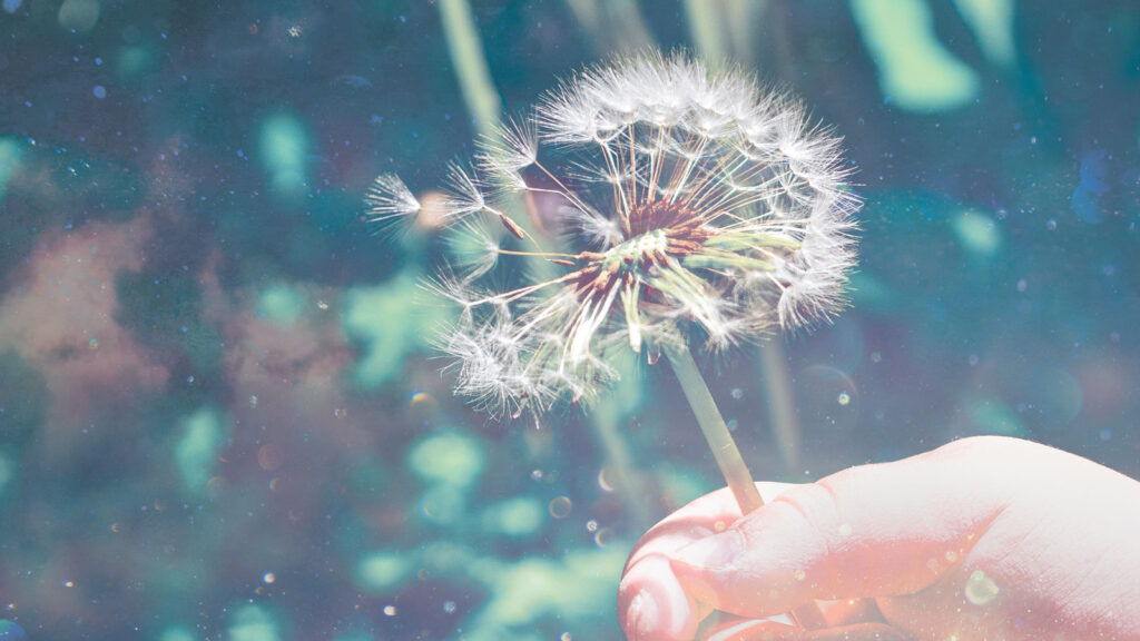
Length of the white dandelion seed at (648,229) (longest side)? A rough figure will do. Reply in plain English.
I make the white dandelion seed at (648,229) about 5 centimetres.

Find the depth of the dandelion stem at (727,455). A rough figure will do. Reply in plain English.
Roughly 6 centimetres.

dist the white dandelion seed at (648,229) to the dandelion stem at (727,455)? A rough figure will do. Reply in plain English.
Roughly 2 centimetres in a straight line.

